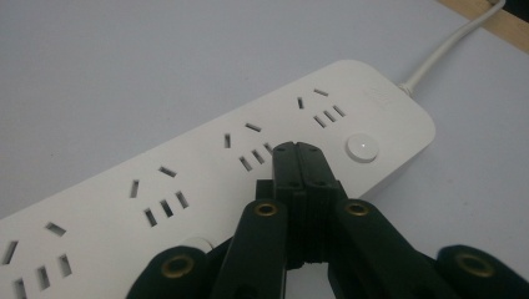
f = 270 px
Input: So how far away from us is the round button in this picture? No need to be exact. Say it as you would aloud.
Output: twelve centimetres
